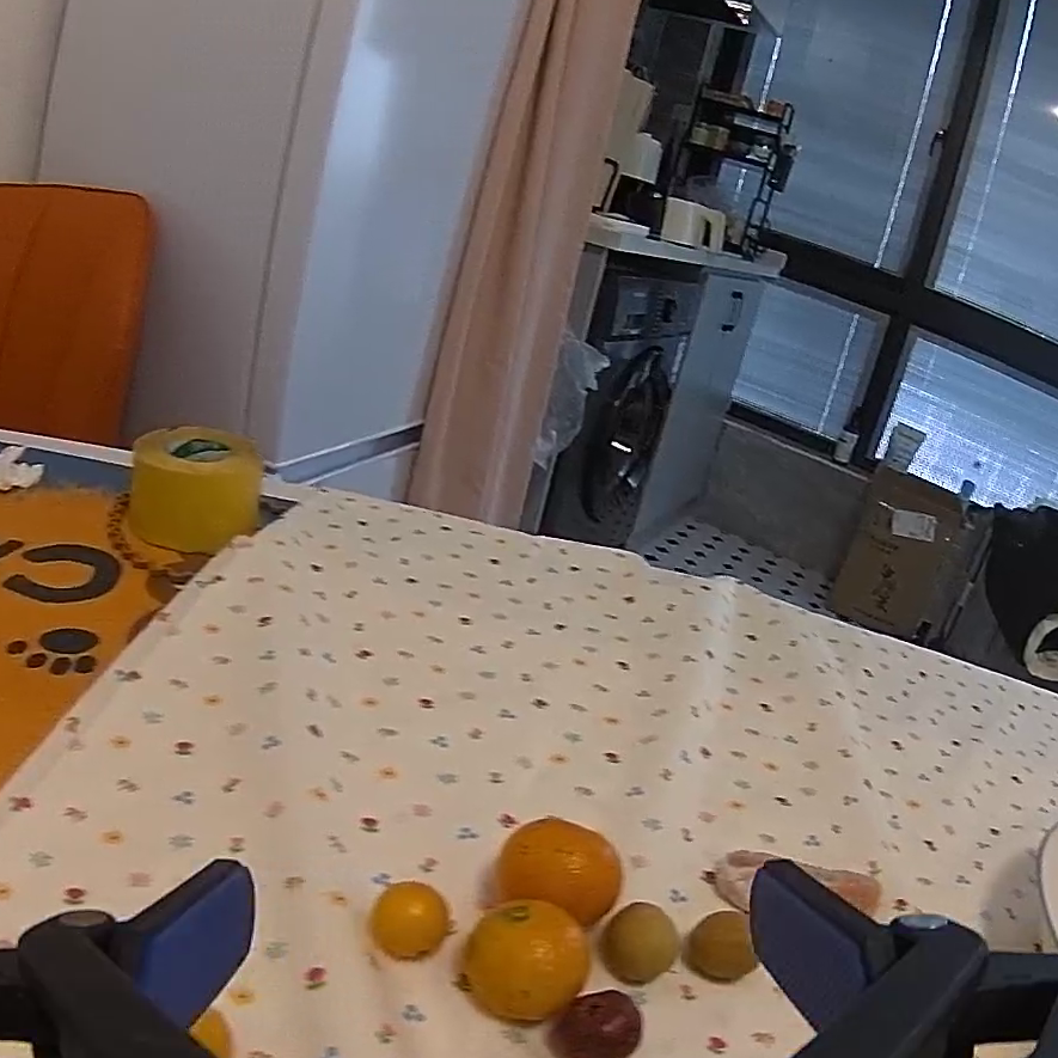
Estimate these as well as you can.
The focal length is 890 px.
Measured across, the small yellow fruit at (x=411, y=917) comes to 26 millimetres.
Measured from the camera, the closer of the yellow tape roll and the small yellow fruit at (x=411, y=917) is the small yellow fruit.
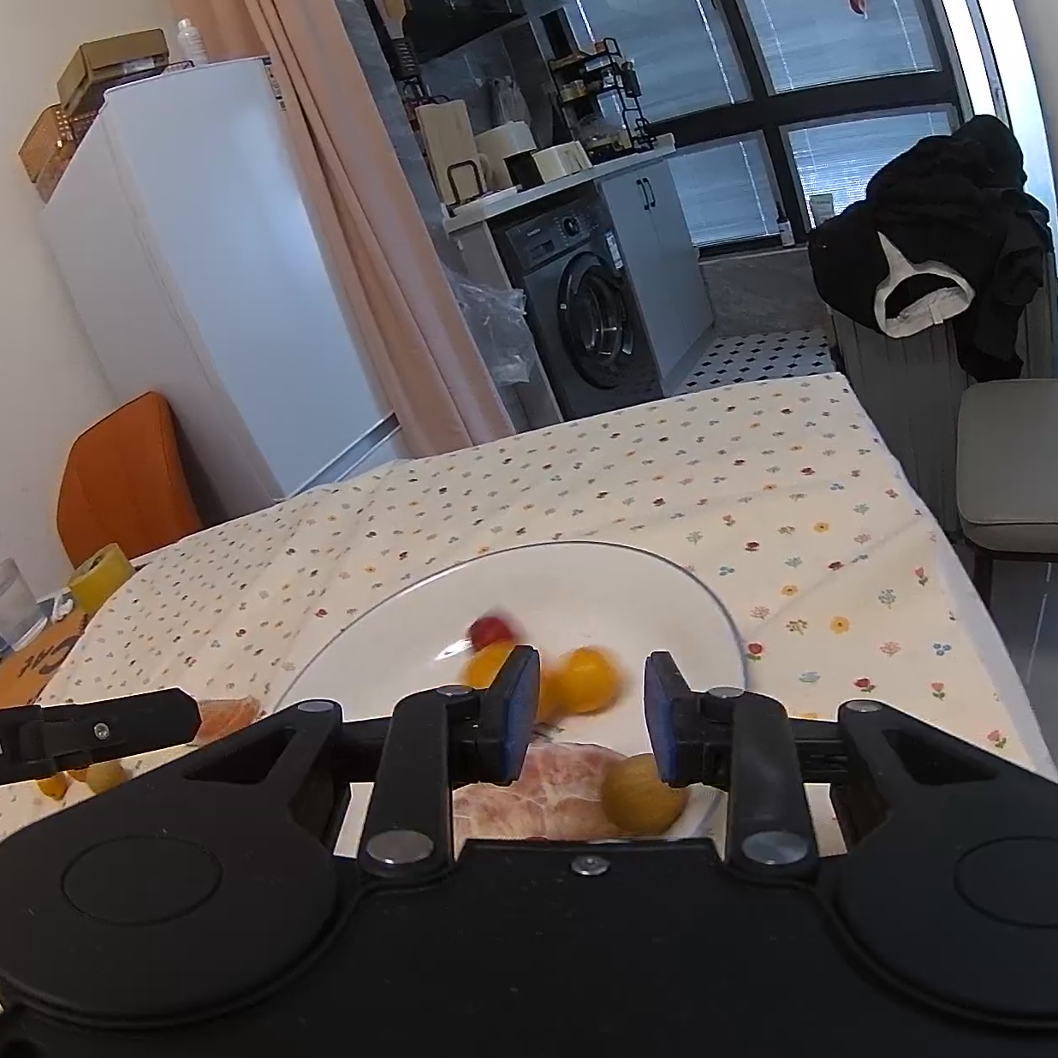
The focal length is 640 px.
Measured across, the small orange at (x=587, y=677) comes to 26 millimetres.
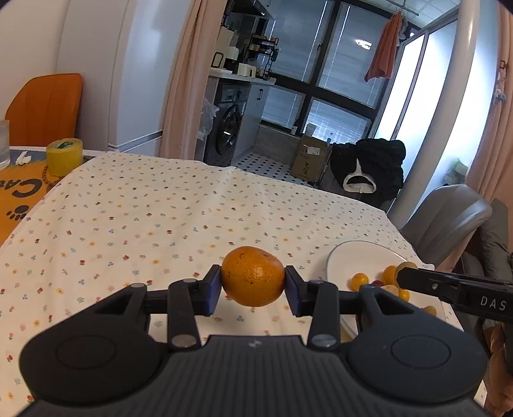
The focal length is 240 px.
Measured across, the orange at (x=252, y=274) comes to 36 millimetres.
